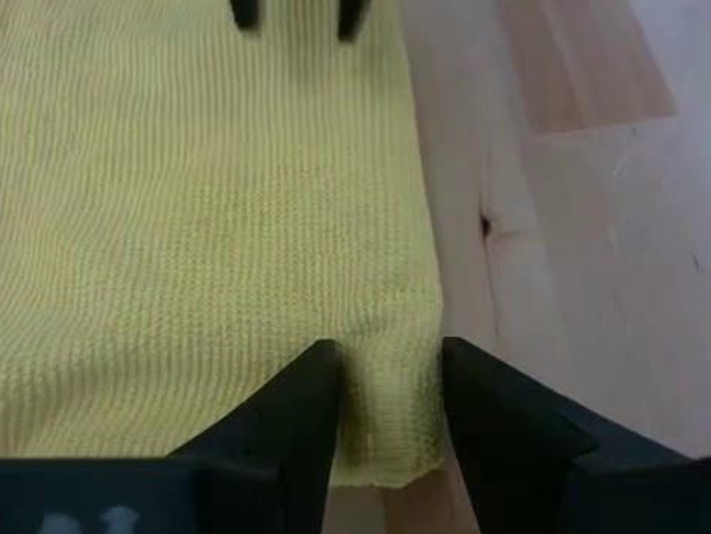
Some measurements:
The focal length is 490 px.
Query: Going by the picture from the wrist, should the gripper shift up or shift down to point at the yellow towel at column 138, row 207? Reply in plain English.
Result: For the jaws to point directly at the yellow towel, the camera frame direction is up.
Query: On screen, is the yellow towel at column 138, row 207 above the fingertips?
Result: Yes.
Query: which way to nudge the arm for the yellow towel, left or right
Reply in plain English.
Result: To grasp the yellow towel, the jaws have to slide left.
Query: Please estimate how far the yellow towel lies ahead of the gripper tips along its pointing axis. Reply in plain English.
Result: For the fingertips to be even with the yellow towel, the arm must advance 2.4 cm.
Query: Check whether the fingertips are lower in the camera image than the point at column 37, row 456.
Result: No.
